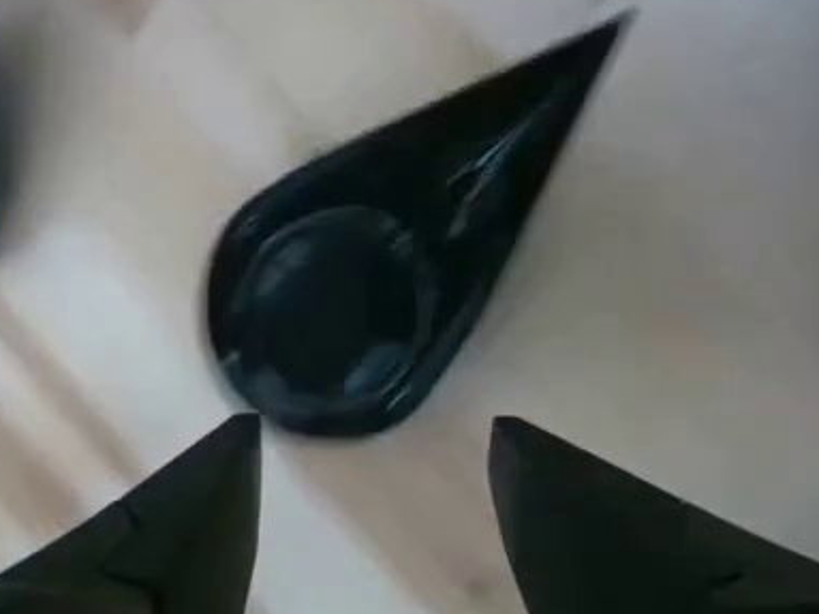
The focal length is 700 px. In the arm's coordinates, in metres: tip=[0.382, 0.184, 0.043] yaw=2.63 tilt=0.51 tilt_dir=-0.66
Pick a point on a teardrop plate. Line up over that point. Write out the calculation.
Teardrop plate: at (362, 287)
Where the gripper would land: (429, 394)
Gap right in the image ~ -0.013 m
Gap up in the image ~ 0.019 m
Image right, in the arm's axes = (cos(yaw), sin(yaw)) = (cos(2.63), sin(2.63)) = (-0.872, 0.490)
Image up, in the arm's axes = (-sin(yaw), cos(yaw)) = (-0.490, -0.872)
Move = gap right * image right + gap up * image up = -0.013 * (-0.872, 0.490) + 0.019 * (-0.490, -0.872) = (0.002, -0.023) m
Goal = tip + move = (0.382, 0.184) + (0.002, -0.023) = (0.384, 0.161) m
Distance to move = sqrt(0.002**2 + (-0.023)**2) = 0.023 m
Lined up to begin with (within 0.02 m)? 0.023 >= 0.02, so no
